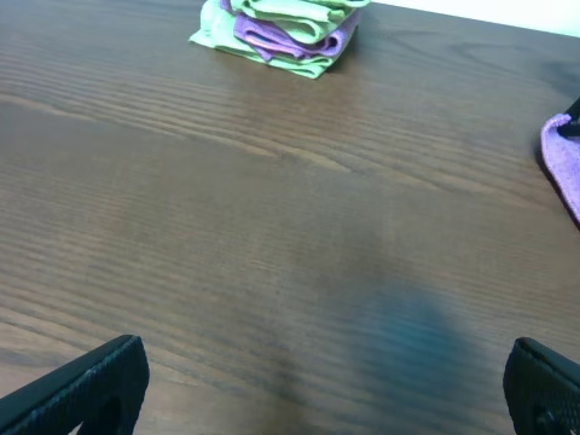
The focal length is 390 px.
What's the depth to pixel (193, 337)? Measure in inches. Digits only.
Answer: 8.8
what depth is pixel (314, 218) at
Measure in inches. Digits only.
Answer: 11.0
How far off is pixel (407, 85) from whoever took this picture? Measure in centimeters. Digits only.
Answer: 39.8
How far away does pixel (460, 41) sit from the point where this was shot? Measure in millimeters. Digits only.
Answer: 469
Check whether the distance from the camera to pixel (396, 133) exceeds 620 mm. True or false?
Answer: false
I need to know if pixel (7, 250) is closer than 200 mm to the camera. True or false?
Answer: false
